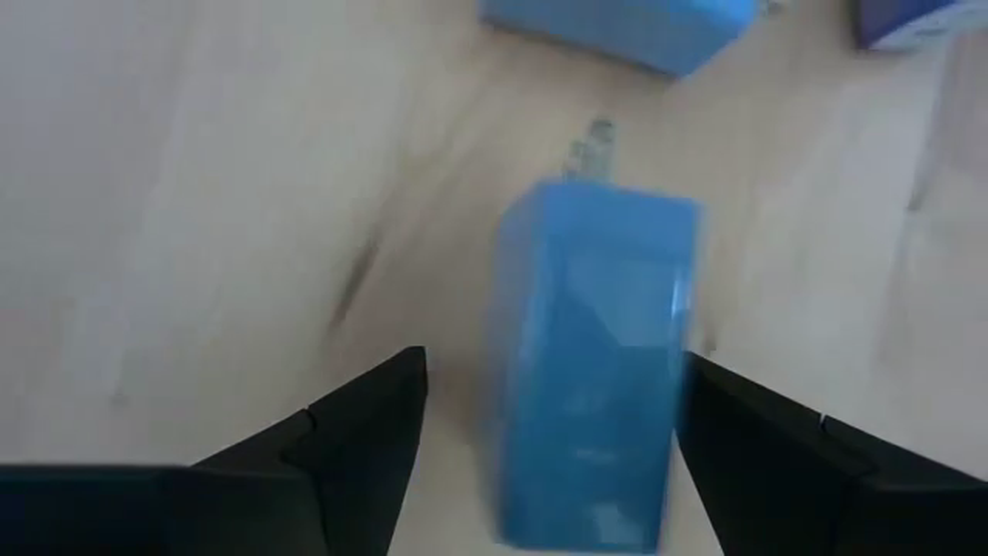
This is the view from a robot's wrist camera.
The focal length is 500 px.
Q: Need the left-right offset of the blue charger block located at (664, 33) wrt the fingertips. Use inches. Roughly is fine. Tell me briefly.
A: 1 inch right, roughly.
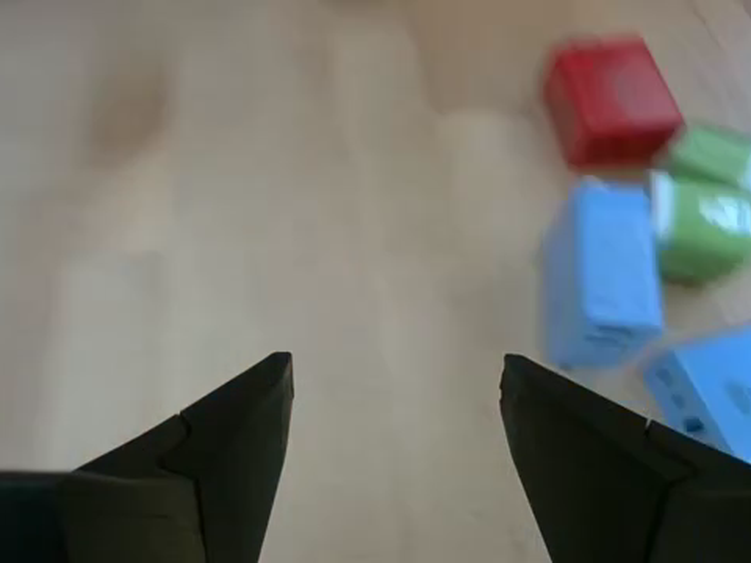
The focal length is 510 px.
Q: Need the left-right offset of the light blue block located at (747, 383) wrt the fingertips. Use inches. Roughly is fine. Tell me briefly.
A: 5 inches right, roughly.
